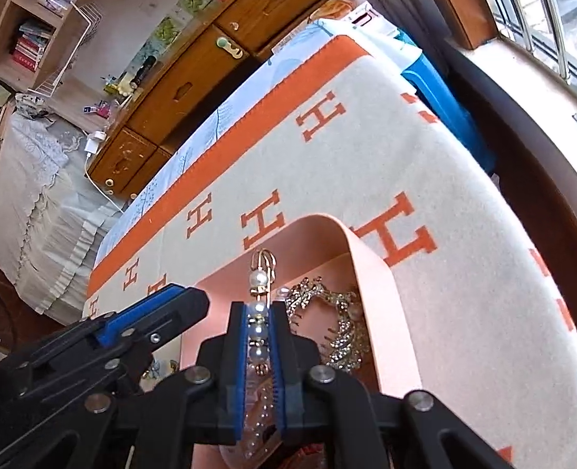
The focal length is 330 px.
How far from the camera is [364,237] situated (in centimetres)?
19.3

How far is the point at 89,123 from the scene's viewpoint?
1.252m

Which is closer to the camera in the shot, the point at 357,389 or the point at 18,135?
the point at 357,389

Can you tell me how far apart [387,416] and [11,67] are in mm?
1785

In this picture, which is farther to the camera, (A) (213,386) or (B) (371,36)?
(B) (371,36)

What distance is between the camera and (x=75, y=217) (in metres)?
1.204

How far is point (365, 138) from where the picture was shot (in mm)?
227

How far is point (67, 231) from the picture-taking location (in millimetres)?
1271

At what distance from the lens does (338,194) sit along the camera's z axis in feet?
0.732

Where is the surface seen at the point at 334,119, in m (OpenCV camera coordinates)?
(0.041, -0.098, 0.262)

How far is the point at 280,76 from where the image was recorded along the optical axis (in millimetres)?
380

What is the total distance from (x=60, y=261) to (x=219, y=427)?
1834mm

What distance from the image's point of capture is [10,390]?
0.094 metres

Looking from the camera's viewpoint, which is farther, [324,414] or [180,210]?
[180,210]

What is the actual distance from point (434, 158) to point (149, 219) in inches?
16.90

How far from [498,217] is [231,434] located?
15.0cm

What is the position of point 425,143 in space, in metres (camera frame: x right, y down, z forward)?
(0.089, -0.057, 0.187)
